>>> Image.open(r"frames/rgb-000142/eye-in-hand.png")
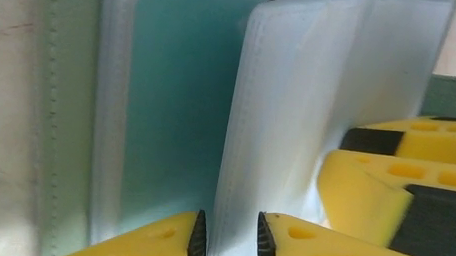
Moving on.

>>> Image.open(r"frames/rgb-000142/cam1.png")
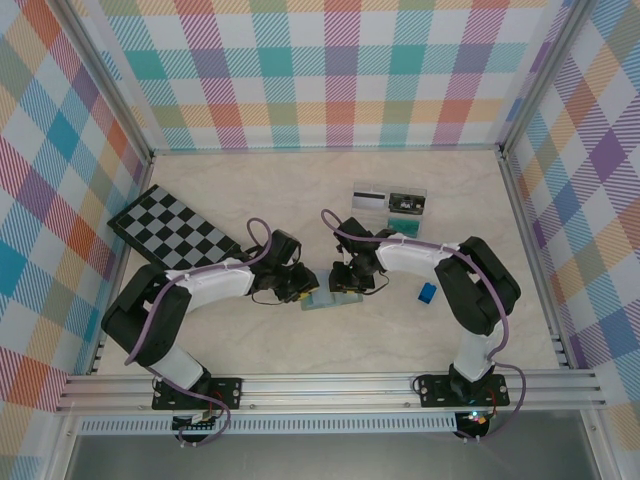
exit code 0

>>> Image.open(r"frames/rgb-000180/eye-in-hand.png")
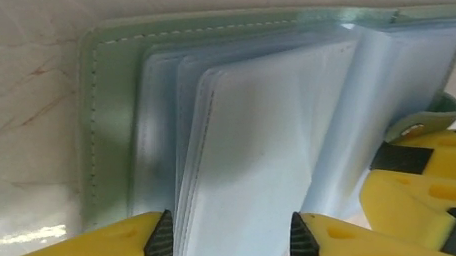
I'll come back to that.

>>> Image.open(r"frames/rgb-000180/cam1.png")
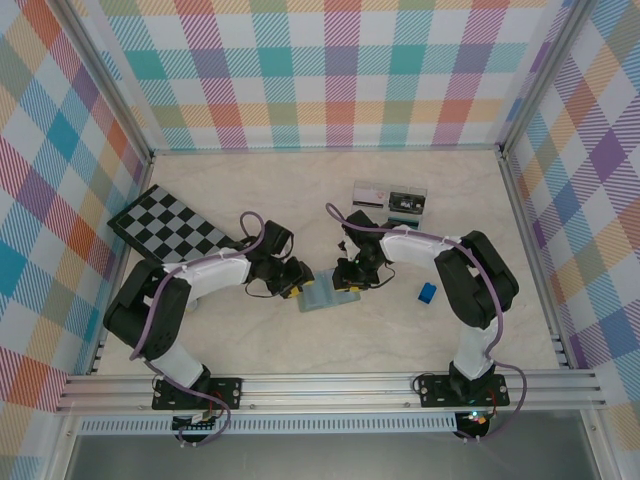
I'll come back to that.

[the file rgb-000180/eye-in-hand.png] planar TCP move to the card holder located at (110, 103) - Left 3cm and up 3cm.
